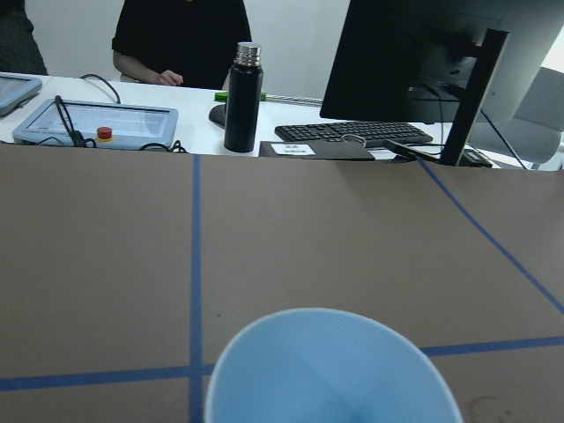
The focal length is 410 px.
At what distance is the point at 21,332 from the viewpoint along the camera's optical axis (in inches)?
12.89

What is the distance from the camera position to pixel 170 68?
1479 millimetres

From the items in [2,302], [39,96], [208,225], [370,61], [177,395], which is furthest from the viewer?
[39,96]

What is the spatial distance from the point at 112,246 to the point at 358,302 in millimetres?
265

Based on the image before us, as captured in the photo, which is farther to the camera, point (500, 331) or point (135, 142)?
point (135, 142)

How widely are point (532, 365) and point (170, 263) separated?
1.191 ft

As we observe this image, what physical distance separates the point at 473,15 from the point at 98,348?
81.0 cm

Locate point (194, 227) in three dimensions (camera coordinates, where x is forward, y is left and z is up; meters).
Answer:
(0.482, 0.104, -0.021)

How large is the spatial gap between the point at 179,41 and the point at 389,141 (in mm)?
886

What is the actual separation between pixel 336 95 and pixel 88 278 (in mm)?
545

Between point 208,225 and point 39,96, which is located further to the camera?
point 39,96

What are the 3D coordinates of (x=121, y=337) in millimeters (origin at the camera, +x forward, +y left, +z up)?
(339, 134, -106)

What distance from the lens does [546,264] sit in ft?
1.72

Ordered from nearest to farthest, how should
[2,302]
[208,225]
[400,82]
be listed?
[2,302], [208,225], [400,82]

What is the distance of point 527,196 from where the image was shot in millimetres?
695

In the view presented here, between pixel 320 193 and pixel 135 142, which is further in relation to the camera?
pixel 135 142

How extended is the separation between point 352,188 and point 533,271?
0.26 m

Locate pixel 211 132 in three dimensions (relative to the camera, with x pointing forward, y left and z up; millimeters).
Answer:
(984, 170, 187)

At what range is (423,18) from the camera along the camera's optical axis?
71.8 centimetres

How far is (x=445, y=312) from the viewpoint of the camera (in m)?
0.42

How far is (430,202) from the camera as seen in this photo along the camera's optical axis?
624 millimetres

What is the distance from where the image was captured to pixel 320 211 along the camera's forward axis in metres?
0.55

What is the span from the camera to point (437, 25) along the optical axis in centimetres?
73.6
